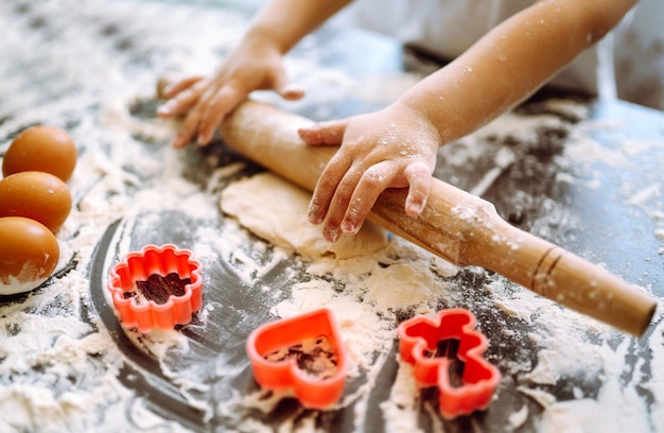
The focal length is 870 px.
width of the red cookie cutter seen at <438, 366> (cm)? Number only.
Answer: 5.3
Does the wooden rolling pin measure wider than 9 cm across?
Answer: nope
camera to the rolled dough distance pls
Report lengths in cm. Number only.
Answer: 71.3
